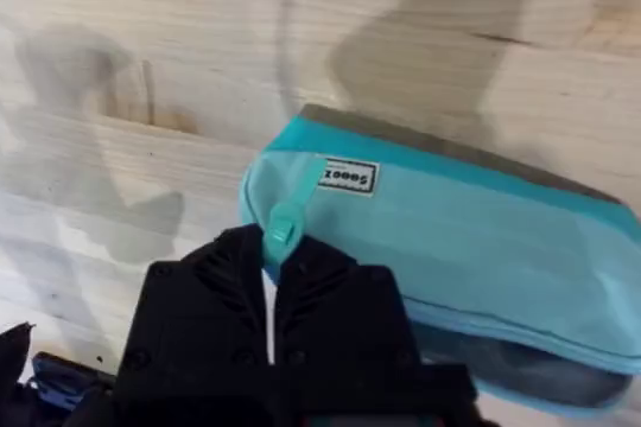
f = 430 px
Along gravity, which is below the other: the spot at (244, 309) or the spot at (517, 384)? the spot at (517, 384)
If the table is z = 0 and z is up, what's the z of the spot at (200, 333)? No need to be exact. roughly 196 millimeters
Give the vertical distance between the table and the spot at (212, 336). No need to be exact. roughly 196 millimeters
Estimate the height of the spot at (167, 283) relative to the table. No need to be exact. roughly 181 millimeters
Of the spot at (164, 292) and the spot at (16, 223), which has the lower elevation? the spot at (16, 223)
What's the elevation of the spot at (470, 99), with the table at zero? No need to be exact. roughly 0 millimeters
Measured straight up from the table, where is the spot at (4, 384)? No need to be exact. roughly 166 millimeters
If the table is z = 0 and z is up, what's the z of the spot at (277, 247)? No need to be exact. roughly 144 millimeters
